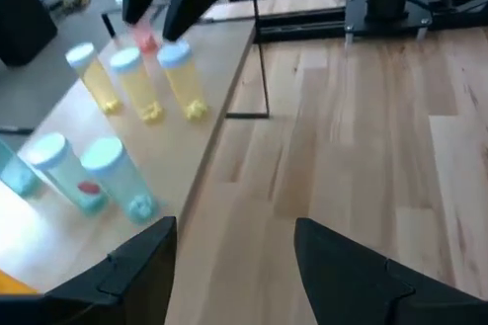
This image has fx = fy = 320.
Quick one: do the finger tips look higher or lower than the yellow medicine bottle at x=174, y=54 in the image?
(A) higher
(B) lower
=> B
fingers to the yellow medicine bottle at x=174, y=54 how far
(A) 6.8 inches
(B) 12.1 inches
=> A
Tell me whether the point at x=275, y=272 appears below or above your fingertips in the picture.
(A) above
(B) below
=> B
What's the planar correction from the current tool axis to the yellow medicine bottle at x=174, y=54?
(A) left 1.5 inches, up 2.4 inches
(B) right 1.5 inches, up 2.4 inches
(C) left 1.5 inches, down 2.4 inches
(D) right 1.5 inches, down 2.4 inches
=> A
